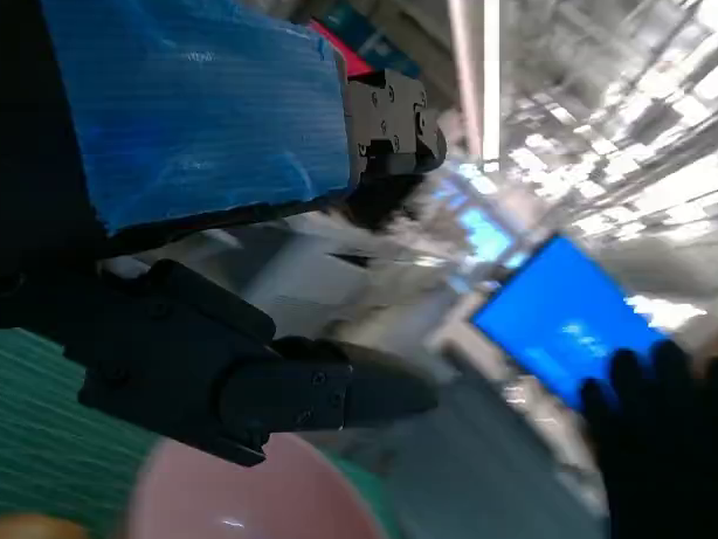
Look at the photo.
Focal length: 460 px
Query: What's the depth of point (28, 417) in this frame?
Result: I'd say 31 cm.
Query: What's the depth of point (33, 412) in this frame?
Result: I'd say 31 cm.
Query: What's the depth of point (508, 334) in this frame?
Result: I'd say 135 cm.
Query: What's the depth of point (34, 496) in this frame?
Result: I'd say 27 cm.
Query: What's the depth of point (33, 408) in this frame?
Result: I'd say 32 cm.
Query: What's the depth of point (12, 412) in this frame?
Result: I'd say 30 cm.
